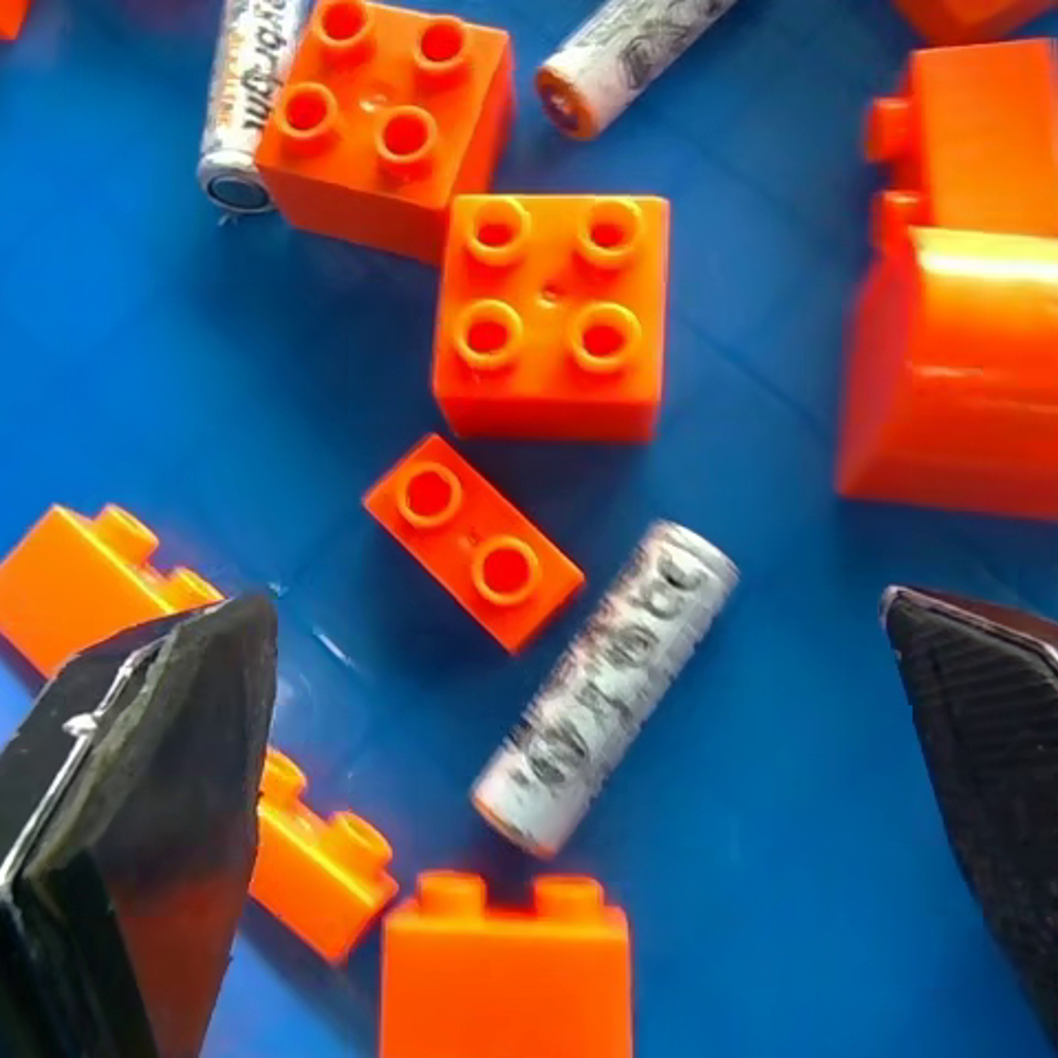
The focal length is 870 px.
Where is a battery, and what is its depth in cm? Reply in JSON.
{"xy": [536, 792], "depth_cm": 11.0}
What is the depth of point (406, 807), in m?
0.119
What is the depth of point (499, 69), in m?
0.124
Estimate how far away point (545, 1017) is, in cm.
9.7
